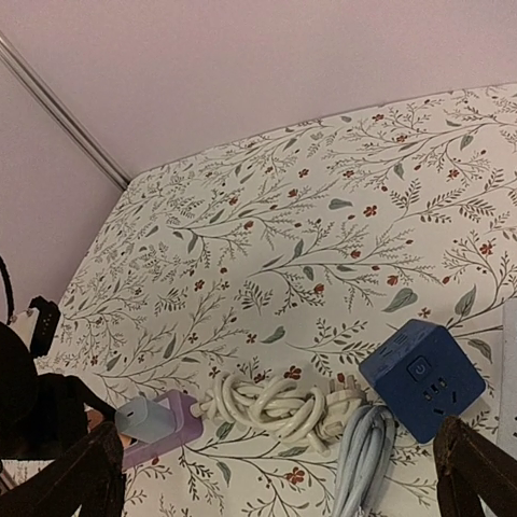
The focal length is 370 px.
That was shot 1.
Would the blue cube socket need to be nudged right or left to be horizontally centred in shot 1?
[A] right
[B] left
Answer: B
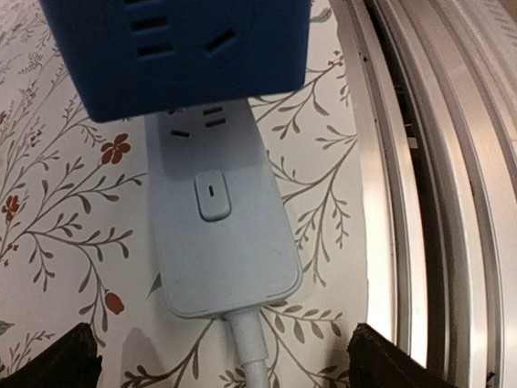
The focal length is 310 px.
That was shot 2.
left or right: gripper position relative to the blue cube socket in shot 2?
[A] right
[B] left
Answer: A
